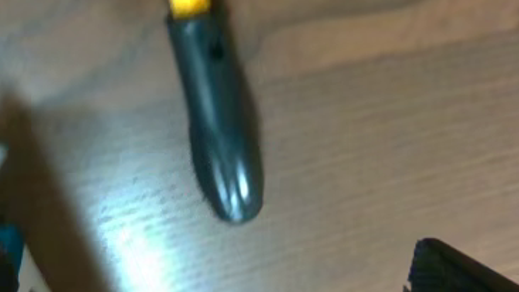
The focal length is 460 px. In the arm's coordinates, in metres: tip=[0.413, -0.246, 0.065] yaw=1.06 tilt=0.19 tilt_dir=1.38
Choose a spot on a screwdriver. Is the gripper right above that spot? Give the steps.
Screwdriver: at (217, 97)
Going straight down, the gripper lands at: (171, 133)
Gap right in the image ≈ 0.013 m
Gap up in the image ≈ 0.019 m
Image right, in the arm's axes = (cos(yaw), sin(yaw)) = (cos(1.06), sin(1.06)) = (0.489, 0.872)
Image up, in the arm's axes = (-sin(yaw), cos(yaw)) = (-0.872, 0.489)
Move = gap right × image right + gap up × image up = 0.013 × (0.489, 0.872) + 0.019 × (-0.872, 0.489) = (-0.010, 0.021) m
Goal = tip + move = (0.413, -0.246) + (-0.010, 0.021) = (0.403, -0.225) m
Length of the move = √((-0.010)² + 0.021²) = 0.023 m
Lined up (within 0.02 m)? 0.023 ≥ 0.02, so no
